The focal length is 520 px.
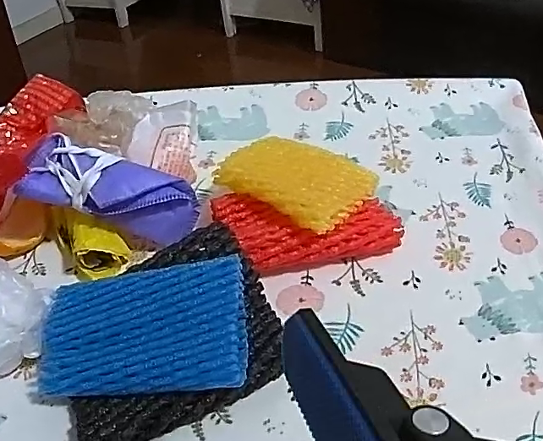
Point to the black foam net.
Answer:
[173, 411]

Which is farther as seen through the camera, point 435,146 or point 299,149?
point 435,146

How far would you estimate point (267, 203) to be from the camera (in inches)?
10.80

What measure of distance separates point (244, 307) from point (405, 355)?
81 mm

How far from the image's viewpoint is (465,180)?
31.3 centimetres

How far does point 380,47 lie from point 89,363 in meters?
1.39

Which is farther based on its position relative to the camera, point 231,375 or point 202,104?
point 202,104

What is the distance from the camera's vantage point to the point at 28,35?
1.97 m

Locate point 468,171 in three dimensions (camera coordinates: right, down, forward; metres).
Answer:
(0.129, -0.029, 0.319)

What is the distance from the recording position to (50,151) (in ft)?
0.85

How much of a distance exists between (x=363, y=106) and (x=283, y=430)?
247 millimetres

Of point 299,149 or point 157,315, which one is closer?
point 157,315

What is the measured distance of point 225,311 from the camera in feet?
0.63

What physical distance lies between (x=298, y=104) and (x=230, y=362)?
0.24m

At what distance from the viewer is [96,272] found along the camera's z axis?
26.7 cm

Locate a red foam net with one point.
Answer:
(309, 242)

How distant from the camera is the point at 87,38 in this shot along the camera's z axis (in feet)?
6.30

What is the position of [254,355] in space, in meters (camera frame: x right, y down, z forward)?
(-0.005, 0.051, 0.195)

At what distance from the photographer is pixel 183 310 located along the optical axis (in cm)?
19.8
